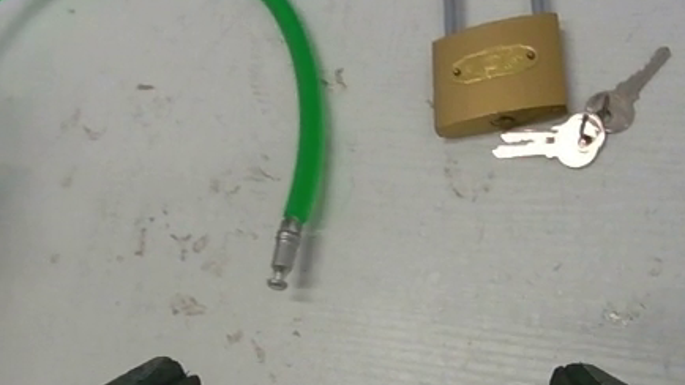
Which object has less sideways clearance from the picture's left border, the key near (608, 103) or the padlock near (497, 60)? the padlock
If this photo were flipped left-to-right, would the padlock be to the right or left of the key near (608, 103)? right
